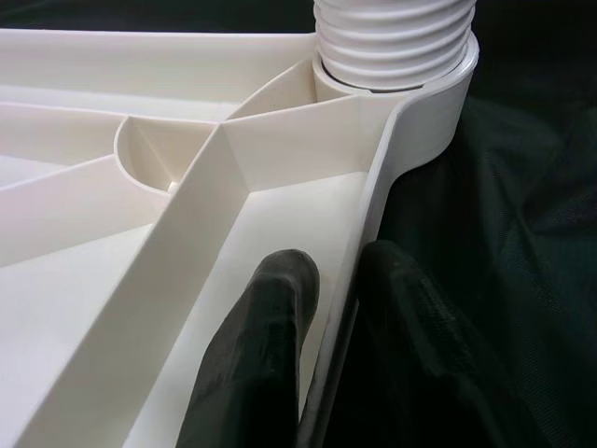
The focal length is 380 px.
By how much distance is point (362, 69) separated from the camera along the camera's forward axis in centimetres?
12.0

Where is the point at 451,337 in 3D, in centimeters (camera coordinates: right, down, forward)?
(2.5, 1.8, 6.2)

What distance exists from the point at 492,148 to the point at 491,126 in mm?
12

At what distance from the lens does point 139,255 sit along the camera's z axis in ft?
0.344

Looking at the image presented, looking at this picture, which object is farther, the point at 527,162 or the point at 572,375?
the point at 527,162

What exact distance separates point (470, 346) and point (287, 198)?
0.328 ft

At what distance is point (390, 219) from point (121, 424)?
103mm

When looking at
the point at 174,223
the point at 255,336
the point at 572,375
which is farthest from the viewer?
the point at 174,223

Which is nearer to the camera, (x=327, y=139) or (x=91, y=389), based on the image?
(x=91, y=389)

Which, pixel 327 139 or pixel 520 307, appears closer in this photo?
pixel 520 307

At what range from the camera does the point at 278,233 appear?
14.1 cm

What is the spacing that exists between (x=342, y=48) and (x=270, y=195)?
63 millimetres

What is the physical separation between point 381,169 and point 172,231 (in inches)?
2.64

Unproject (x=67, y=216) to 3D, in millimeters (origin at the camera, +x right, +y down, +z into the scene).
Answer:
(-92, -4, 146)

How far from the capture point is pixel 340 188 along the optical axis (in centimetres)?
14.5

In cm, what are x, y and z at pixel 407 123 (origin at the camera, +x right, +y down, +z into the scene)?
(3.5, -3.4, 12.3)

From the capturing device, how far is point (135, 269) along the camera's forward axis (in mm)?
104

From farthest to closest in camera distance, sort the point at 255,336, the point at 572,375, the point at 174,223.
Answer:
the point at 174,223, the point at 572,375, the point at 255,336

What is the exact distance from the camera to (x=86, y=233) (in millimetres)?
153

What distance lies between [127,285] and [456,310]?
8.3cm

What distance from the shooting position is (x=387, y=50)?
10.5cm

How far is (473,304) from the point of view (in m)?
0.104

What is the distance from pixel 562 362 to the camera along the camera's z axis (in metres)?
0.092
